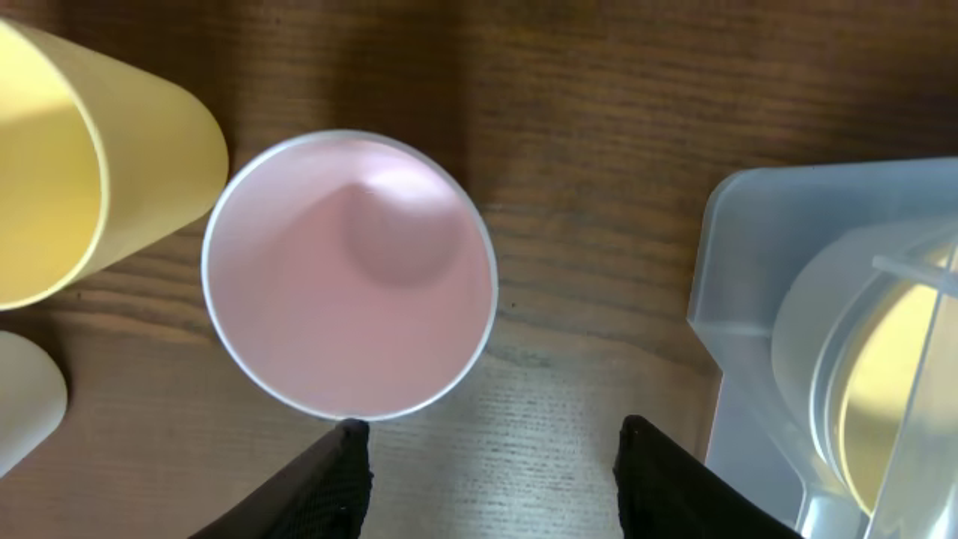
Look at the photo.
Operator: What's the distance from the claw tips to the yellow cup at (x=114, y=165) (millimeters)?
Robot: 111 millimeters
